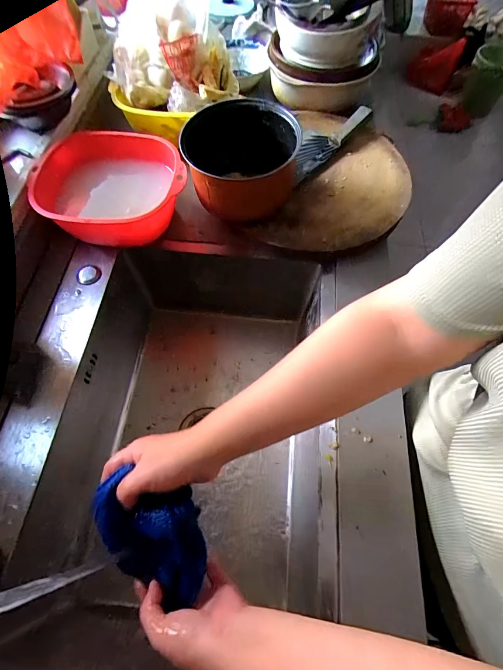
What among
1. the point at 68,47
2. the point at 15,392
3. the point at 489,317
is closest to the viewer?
the point at 489,317

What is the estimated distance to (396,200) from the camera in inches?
23.57

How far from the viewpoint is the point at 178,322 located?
708 mm

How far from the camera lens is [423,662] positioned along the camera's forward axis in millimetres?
230

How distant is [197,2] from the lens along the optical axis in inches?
21.67

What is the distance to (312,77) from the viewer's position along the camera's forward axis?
65.8cm

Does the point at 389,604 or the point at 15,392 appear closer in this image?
the point at 389,604

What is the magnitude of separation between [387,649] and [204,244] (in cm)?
54.4

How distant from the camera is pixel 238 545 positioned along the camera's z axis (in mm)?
551

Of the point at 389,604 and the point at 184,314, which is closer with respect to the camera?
the point at 389,604

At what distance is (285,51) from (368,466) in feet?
2.42

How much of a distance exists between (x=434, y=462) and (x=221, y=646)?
0.28 meters

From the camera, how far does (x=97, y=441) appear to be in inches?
23.86

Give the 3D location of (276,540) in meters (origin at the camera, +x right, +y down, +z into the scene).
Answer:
(0.041, 0.339, 0.559)

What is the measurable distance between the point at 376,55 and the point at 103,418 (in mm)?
891

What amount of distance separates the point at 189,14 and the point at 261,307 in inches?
20.26

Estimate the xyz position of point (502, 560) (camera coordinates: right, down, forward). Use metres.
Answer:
(0.166, 0.149, 0.224)

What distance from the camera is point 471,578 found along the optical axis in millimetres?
342

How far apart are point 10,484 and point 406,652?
0.45 meters

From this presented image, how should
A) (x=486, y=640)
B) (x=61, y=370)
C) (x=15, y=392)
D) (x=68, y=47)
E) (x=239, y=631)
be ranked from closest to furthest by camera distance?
(x=239, y=631)
(x=486, y=640)
(x=15, y=392)
(x=61, y=370)
(x=68, y=47)

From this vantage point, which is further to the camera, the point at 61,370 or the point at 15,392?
the point at 61,370

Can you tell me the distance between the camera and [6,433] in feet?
1.48

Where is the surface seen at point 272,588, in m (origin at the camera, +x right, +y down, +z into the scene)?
(0.032, 0.392, 0.525)
